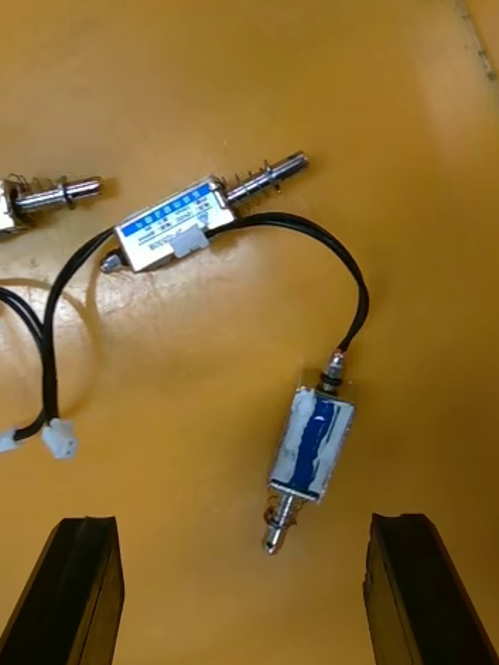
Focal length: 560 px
[request] Can you tell me which is farther away, pixel [233, 6] or pixel [180, 508]?
Options: pixel [180, 508] | pixel [233, 6]
[reply] pixel [180, 508]
[request] How far do you reckon pixel [27, 146] is from pixel [246, 65]?
Options: 1.4 in | 4.6 in | 2.6 in | 0.8 in
[reply] 2.6 in
[request] How far does pixel [416, 493] lie from the point of view of this shot?
Options: 3.2 in | 1.6 in | 6.4 in
[reply] 6.4 in
[request] How far away from the viewer does pixel [323, 215] sit?
Options: 5.9 in | 9.2 in | 14.4 in
[reply] 5.9 in
[request] Give me the depth of pixel [246, 65].
Options: 5.6 in | 12.0 in | 2.6 in
[reply] 5.6 in
[request] How far is it from pixel [416, 493] over to pixel [349, 350]?
Options: 1.8 in | 0.9 in
[reply] 1.8 in
